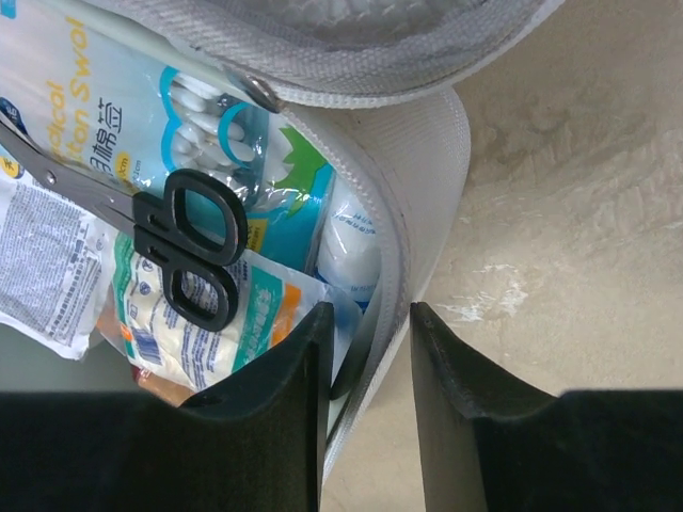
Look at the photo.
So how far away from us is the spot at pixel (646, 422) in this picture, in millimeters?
Looks like 31 millimeters.
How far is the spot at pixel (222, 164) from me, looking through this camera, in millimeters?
The spot at pixel (222, 164) sits about 149 millimeters away.
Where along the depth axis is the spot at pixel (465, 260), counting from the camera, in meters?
Close to 0.188 meters.
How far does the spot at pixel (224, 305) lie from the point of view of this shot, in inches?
I'd estimate 6.5 inches.
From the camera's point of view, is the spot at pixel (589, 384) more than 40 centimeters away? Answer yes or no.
no
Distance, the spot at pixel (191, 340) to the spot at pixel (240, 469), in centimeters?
About 14.0 centimeters apart.
